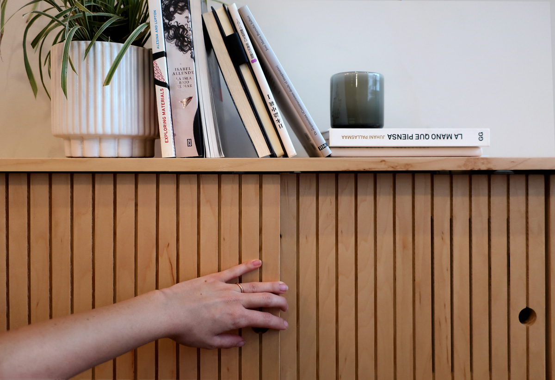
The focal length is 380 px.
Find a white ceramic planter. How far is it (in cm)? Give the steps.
Position in the image: (105, 104)
Opposite edges: (83, 41), (122, 156)
Apparent span = sqrt((122 - 83)**2 + (156 - 41)**2) = 121 px
True span ~ 16.0 cm
Depth = focal length * true span / apparent span = 380 * 16.0 / 121 = 50.2 cm
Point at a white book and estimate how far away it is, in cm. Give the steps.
Position in the image: (409, 137)
Opposite edges: (329, 137), (489, 137)
Apparent span = 489 - 329 = 160 px
True span ~ 20.5 cm
Depth = focal length * true span / apparent span = 380 * 20.5 / 160 = 48.7 cm
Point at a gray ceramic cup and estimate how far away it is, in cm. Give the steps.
Position in the image: (357, 100)
Opposite edges: (356, 71), (357, 127)
Apparent span = sqrt((357 - 356)**2 + (127 - 71)**2) = 56 px
True span ~ 8.0 cm
Depth = focal length * true span / apparent span = 380 * 8.0 / 56 = 54.3 cm
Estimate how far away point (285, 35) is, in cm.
67.6
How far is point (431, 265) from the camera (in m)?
0.501
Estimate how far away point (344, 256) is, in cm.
49.7
